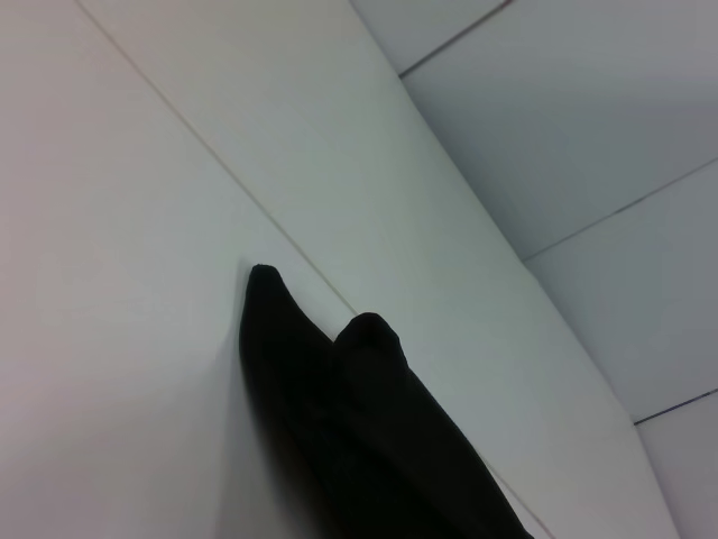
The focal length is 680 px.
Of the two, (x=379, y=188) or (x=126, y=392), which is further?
(x=379, y=188)

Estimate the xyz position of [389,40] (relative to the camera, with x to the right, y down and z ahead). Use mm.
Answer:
(50, -302, 892)

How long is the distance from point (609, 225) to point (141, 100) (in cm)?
89.0

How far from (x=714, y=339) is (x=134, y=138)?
1.06 meters

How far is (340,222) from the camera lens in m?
0.46

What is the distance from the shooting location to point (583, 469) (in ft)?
2.30

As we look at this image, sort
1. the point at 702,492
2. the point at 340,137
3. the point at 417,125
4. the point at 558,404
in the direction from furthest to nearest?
the point at 702,492, the point at 417,125, the point at 558,404, the point at 340,137

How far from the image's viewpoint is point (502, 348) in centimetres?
66.8

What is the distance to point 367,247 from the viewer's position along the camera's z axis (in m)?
0.48

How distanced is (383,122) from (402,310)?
300 mm

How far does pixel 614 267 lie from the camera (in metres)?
1.08

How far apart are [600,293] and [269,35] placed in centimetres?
77.2

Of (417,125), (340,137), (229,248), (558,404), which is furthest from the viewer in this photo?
(417,125)

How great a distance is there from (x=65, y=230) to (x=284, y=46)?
36.0cm

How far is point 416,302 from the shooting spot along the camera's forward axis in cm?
51.0

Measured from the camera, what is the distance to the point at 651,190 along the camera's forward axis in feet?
3.33

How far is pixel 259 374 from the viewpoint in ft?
0.90

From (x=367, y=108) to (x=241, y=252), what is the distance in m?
0.40

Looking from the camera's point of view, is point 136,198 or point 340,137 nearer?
point 136,198

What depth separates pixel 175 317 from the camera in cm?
25.2

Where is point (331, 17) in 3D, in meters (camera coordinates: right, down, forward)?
(-0.022, -0.278, 0.745)

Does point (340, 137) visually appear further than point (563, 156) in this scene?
No

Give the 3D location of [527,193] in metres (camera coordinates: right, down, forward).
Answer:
(0.262, -0.119, 1.019)
